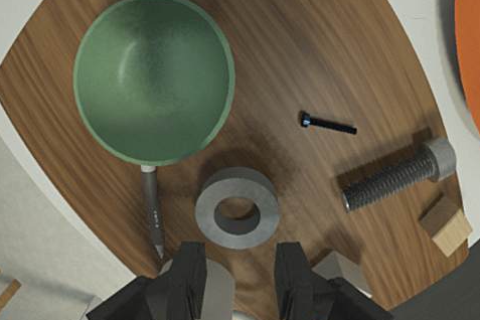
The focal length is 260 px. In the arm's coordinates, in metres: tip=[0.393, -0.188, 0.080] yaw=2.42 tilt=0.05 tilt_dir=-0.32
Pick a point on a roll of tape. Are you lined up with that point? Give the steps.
Roll of tape: pixel (237, 228)
Spot straight below the gripper: (245, 198)
Offset right in the image ≈ -0.005 m
Offset up in the image ≈ -0.019 m
Image right, in the arm's axes = (cos(yaw), sin(yaw)) = (cos(2.42), sin(2.42)) = (-0.751, 0.661)
Image up, in the arm's axes = (-sin(yaw), cos(yaw)) = (-0.661, -0.751)
Move = offset right × image right + offset up × image up = -0.005 × (-0.751, 0.661) + (-0.019) × (-0.661, -0.751) = (0.016, 0.011) m
New position = tip + move = (0.393, -0.188) + (0.016, 0.011) = (0.409, -0.177) m
Length of the move = √(0.016² + 0.011²) = 0.019 m
Lined up (within 0.02 m)? 0.019 < 0.02, so yes
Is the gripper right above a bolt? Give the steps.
Bolt: pixel (325, 124)
Spot straight below the gripper: (245, 198)
Offset right in the image ≈ 0.051 m
Offset up in the image ≈ 0.058 m
Image right, in the arm's axes = (cos(yaw), sin(yaw)) = (cos(2.42), sin(2.42)) = (-0.751, 0.661)
Image up, in the arm's axes = (-sin(yaw), cos(yaw)) = (-0.661, -0.751)
Move = offset right × image right + offset up × image up = 0.051 × (-0.751, 0.661) + 0.058 × (-0.661, -0.751) = (-0.077, -0.010) m
New position = tip + move = (0.393, -0.188) + (-0.077, -0.010) = (0.316, -0.198) m
Length of the move = √((-0.077)² + (-0.010)²) = 0.078 m
Lined up (within 0.02 m)? 0.078 ≥ 0.02, so no
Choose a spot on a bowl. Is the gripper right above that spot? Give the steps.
Bowl: pixel (154, 78)
Spot straight below the gripper: (245, 198)
Offset right in the image ≈ -0.060 m
Offset up in the image ≈ 0.087 m
Image right, in the arm's axes = (cos(yaw), sin(yaw)) = (cos(2.42), sin(2.42)) = (-0.751, 0.661)
Image up, in the arm's axes = (-sin(yaw), cos(yaw)) = (-0.661, -0.751)
Move = offset right × image right + offset up × image up = -0.060 × (-0.751, 0.661) + 0.087 × (-0.661, -0.751) = (-0.012, -0.105) m
New position = tip + move = (0.393, -0.188) + (-0.012, -0.105) = (0.381, -0.293) m
Length of the move = √((-0.012)² + (-0.105)²) = 0.106 m
Lined up (within 0.02 m)? 0.106 ≥ 0.02, so no
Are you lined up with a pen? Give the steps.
Pen: pixel (153, 206)
Spot straight below the gripper: (245, 198)
Offset right in the image ≈ -0.068 m
Offset up in the image ≈ -0.005 m
Image right, in the arm's axes = (cos(yaw), sin(yaw)) = (cos(2.42), sin(2.42)) = (-0.751, 0.661)
Image up, in the arm's axes = (-sin(yaw), cos(yaw)) = (-0.661, -0.751)
Move = offset right × image right + offset up × image up = -0.068 × (-0.751, 0.661) + (-0.005) × (-0.661, -0.751) = (0.054, -0.041) m
New position = tip + move = (0.393, -0.188) + (0.054, -0.041) = (0.447, -0.229) m
Length of the move = √(0.054² + (-0.041)²) = 0.068 m
Lined up (within 0.02 m)? 0.068 ≥ 0.02, so no
